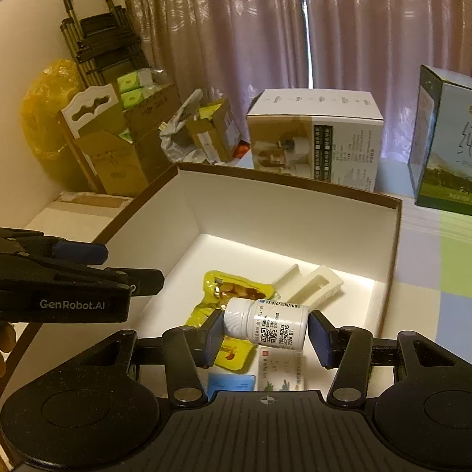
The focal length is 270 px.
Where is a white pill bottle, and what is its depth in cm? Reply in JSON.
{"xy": [268, 323], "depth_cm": 12.6}
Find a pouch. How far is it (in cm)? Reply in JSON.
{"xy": [217, 298], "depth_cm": 27.6}
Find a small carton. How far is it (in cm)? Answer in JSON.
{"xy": [280, 372], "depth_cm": 20.9}
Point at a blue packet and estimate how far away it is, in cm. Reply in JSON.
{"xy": [231, 383], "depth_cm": 22.8}
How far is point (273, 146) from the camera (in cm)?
34.7
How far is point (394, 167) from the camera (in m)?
0.434
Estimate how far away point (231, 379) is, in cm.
23.0
